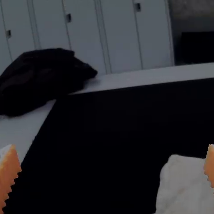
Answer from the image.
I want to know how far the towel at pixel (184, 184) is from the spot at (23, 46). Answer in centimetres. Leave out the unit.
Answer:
365
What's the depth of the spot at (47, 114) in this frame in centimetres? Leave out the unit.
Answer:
82
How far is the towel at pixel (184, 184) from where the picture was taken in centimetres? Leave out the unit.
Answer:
38
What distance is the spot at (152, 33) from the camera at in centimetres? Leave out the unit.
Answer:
341
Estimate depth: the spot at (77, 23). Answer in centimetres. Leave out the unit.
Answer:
339
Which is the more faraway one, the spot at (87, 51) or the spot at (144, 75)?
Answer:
spot at (87, 51)
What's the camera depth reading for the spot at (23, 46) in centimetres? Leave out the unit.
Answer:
355
